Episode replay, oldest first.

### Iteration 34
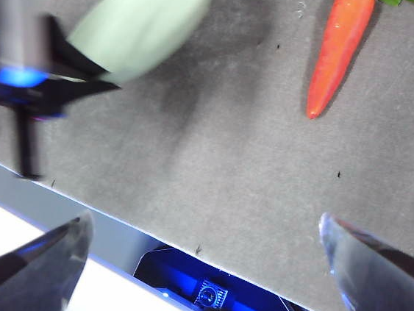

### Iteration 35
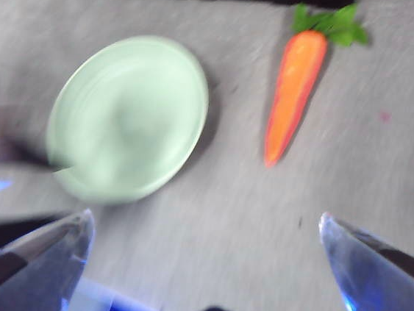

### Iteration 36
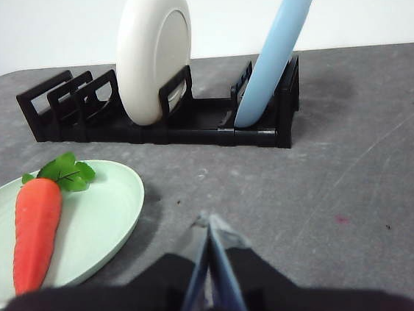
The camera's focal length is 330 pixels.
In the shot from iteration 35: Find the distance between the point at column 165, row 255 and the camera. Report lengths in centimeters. 34.7 centimeters
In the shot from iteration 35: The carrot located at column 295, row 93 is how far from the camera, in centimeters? 33.9 centimeters
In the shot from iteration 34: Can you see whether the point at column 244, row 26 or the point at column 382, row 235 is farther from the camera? the point at column 244, row 26
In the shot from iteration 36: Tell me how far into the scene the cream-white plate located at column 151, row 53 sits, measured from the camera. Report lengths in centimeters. 39.0 centimeters
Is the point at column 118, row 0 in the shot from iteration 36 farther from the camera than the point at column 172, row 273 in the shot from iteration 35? yes
